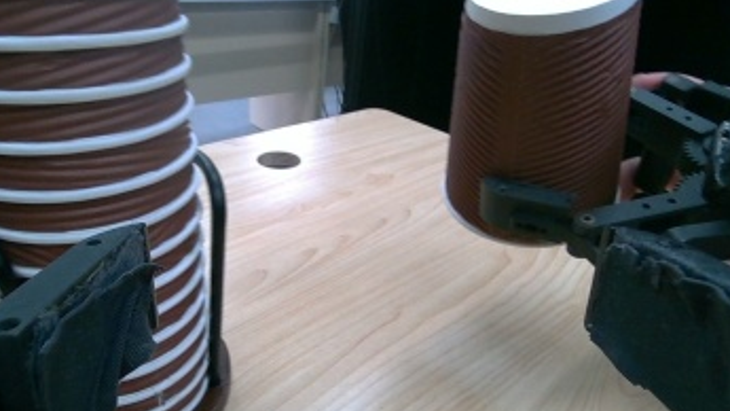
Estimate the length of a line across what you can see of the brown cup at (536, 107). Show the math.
Real size ≈ 7.3 cm
Edges: (453, 98), (625, 117)
Size in the image = sqrt((625 - 453)^2 + (117 - 98)^2) = 173 px
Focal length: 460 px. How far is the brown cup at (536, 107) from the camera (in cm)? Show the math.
Depth = focal length * real size / size in the image = 460 * 7.3 / 173 = 19.4 cm
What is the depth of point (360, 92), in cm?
162.8
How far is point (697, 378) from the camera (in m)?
0.07
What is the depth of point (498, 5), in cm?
18.5
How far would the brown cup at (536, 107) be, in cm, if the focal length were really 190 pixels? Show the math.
Depth = focal length * real size / size in the image = 190 * 7.3 / 173 = 8.0 cm
